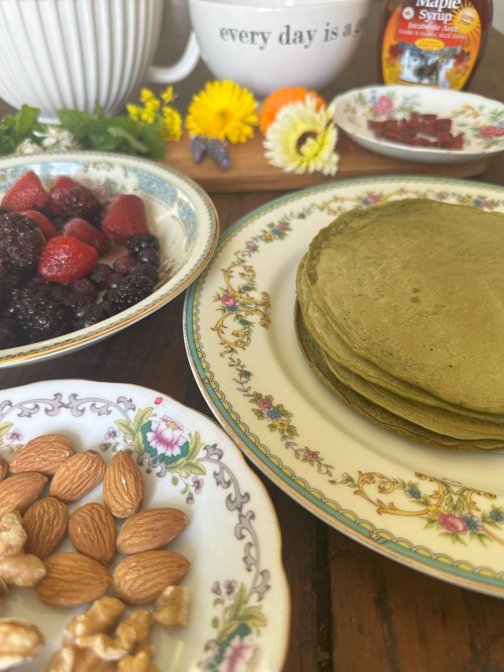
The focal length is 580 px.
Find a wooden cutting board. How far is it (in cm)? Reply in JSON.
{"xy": [280, 181], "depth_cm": 36.4}
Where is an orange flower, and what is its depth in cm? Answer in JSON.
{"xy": [282, 101], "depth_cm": 37.2}
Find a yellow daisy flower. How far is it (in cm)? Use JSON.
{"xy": [303, 139], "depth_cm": 35.8}
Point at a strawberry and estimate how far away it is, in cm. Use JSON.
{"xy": [66, 259], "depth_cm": 27.1}
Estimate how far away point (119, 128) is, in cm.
34.8
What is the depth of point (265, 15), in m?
0.356
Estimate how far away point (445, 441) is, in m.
0.213
